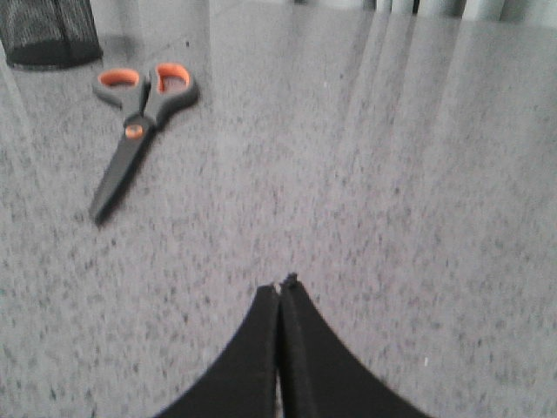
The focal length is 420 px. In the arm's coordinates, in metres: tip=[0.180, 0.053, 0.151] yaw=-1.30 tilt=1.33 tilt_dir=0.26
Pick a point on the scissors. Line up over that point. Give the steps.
Scissors: at (144, 117)
Going straight down, the gripper lands at: (285, 403)
Error right in the picture ≈ -0.089 m
Error up in the picture ≈ 0.194 m
Picture right, in the arm's axes = (cos(yaw), sin(yaw)) = (cos(-1.30), sin(-1.30)) = (0.267, -0.964)
Picture up, in the arm's axes = (-sin(yaw), cos(yaw)) = (0.964, 0.267)
Move = error right × picture right + error up × picture up = -0.089 × (0.267, -0.964) + 0.194 × (0.964, 0.267) = (0.163, 0.138) m
Target = tip + move = (0.180, 0.053) + (0.163, 0.138) = (0.343, 0.191) m
Distance to move = √(0.163² + 0.138²) = 0.214 m
Lined up to begin with (within 0.02 m)? 0.214 ≥ 0.02, so no
